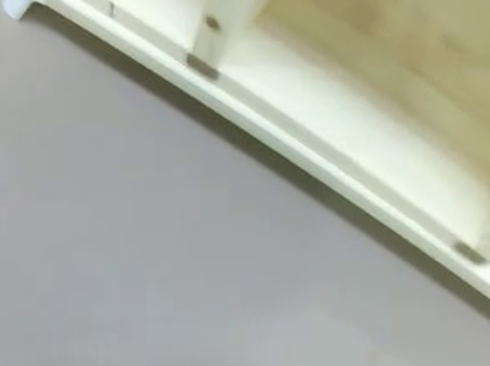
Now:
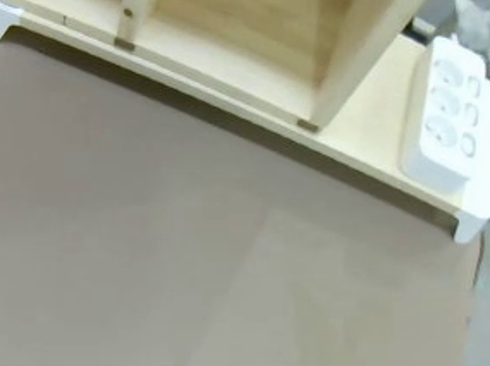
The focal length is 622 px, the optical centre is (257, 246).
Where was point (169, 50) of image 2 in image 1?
[275, 92]
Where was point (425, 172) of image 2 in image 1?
out of view
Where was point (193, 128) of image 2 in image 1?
[292, 208]
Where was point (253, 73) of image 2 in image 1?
[405, 152]
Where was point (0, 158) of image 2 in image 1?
out of view
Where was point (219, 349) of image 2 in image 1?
out of view
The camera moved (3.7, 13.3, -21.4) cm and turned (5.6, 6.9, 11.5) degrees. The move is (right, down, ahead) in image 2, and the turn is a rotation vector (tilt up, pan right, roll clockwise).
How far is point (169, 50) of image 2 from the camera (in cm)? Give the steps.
Same point in image 1: (275, 92)
Lens distortion: too large to triangulate
Estimated depth ≈ 55.5 cm
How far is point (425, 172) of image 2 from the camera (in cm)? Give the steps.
Same point in image 1: out of view, so can't triangulate
Estimated depth ≈ 59.3 cm
